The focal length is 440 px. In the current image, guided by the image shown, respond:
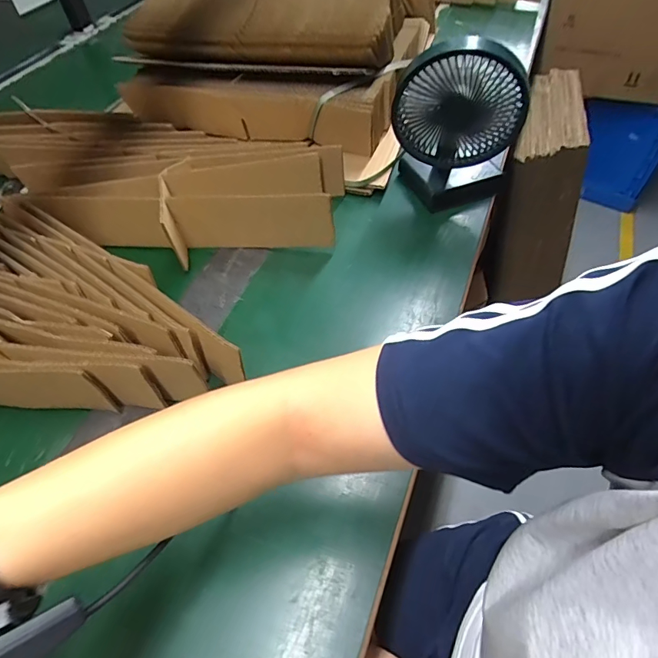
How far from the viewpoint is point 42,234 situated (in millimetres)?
545

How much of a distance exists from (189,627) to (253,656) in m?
0.056

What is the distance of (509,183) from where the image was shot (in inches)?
45.33

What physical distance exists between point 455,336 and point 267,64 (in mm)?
633

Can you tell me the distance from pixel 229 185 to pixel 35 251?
0.261 metres

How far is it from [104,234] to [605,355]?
651mm

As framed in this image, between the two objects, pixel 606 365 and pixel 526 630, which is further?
pixel 526 630

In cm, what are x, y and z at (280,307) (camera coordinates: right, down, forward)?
(-6.3, -2.8, 56.6)

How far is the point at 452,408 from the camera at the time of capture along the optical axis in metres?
0.226

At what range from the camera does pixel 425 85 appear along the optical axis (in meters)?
0.546

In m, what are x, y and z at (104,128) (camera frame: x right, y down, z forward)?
(-0.345, -0.308, 0.681)

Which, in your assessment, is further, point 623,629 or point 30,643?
point 30,643

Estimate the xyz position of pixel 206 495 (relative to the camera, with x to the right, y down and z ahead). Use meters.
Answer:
(-0.072, 0.098, 0.256)

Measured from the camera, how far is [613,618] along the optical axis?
195mm

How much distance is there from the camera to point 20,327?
457mm

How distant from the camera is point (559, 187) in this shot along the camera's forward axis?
1.253 m

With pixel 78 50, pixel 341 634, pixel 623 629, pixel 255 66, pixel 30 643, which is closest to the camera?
pixel 623 629

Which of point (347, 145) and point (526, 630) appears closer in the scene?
point (526, 630)

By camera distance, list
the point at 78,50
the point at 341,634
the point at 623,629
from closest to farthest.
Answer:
the point at 623,629, the point at 341,634, the point at 78,50

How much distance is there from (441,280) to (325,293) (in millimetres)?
159

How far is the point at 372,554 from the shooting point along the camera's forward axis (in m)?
0.391

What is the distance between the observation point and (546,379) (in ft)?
0.694

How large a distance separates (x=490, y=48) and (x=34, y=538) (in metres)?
0.603
